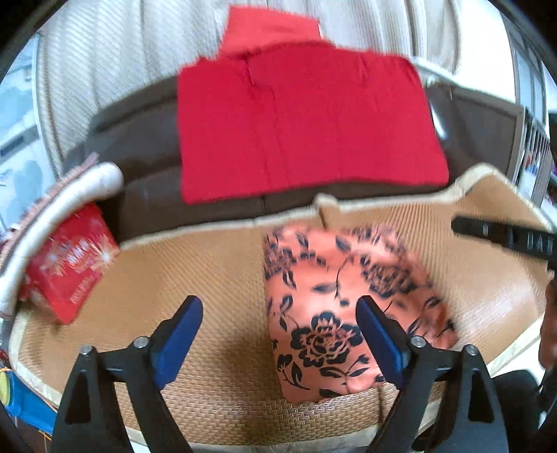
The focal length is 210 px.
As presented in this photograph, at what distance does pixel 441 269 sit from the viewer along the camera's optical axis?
0.291m

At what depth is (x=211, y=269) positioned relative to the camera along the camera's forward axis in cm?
36.1

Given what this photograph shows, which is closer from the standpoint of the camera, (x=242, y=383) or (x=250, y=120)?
(x=242, y=383)

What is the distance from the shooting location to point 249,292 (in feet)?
1.012

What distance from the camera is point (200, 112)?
1.739 ft

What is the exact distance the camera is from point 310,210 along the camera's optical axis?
52.2 centimetres

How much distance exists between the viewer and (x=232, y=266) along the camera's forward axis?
1.190 ft

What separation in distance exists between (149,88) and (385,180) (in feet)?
2.900

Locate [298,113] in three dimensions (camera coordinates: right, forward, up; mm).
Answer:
(60, 537, 359)

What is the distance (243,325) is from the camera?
0.263m

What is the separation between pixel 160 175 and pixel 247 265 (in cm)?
41.8

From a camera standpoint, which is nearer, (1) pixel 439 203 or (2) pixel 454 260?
(2) pixel 454 260

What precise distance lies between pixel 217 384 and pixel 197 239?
1.084 ft

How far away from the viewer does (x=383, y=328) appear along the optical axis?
0.281ft

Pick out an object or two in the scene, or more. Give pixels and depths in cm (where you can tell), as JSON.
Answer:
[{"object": "red packet", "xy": [70, 261]}, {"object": "woven tan seat mat", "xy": [191, 279], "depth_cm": 34.3}, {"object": "red cloth", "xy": [306, 125], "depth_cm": 54.1}, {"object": "white padded roll", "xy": [63, 199]}]

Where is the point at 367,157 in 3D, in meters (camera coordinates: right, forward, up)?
(0.258, 0.551, 0.235)

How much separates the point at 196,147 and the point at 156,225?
25.7 cm

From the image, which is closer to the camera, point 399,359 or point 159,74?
point 399,359
